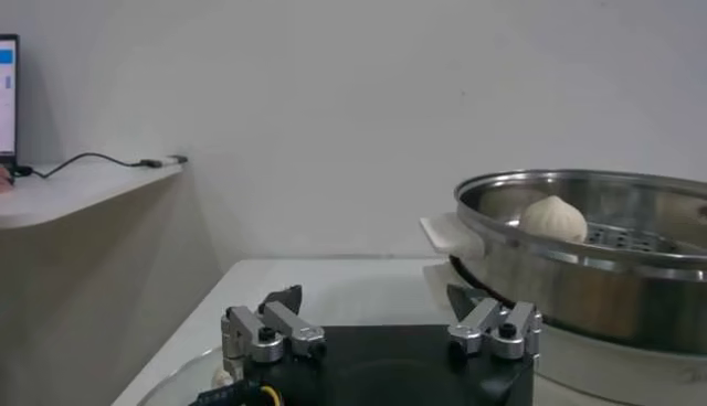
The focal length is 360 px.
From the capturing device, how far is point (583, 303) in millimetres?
260

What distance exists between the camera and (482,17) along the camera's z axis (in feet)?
2.02

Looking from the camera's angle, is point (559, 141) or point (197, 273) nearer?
point (559, 141)

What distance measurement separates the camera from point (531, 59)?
628 millimetres

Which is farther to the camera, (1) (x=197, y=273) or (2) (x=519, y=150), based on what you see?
(1) (x=197, y=273)

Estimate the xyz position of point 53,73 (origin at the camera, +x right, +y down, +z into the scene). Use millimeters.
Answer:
(-586, -257, 693)

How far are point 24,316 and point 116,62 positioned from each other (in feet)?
2.12

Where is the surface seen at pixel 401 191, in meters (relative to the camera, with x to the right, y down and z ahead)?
(0.087, -0.029, 0.711)

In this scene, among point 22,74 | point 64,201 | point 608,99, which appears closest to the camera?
point 64,201

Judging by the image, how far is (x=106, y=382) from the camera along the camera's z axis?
0.89m

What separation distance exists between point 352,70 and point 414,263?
0.38 m

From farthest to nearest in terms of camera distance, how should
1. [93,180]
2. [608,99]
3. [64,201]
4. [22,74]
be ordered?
[22,74]
[608,99]
[93,180]
[64,201]

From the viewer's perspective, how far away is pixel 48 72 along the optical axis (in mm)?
693

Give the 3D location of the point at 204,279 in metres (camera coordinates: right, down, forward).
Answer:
(-0.333, 0.160, 0.792)

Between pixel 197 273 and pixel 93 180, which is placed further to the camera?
pixel 197 273

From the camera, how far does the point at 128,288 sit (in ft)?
2.65

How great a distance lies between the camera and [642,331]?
0.25 meters

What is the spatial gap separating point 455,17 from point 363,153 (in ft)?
0.93

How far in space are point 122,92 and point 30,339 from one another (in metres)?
0.66

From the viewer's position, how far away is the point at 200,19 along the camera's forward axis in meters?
0.65

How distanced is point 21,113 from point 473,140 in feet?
2.92

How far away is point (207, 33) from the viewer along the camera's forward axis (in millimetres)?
654

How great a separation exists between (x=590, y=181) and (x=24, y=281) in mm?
1140
